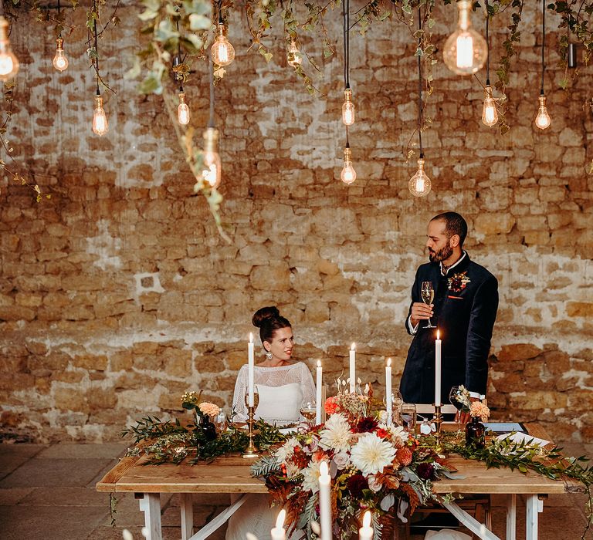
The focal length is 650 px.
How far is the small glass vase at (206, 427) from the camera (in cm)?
302.1
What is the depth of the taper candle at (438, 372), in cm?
292.2
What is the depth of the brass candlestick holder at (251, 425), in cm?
299.6
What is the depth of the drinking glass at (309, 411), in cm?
292.2
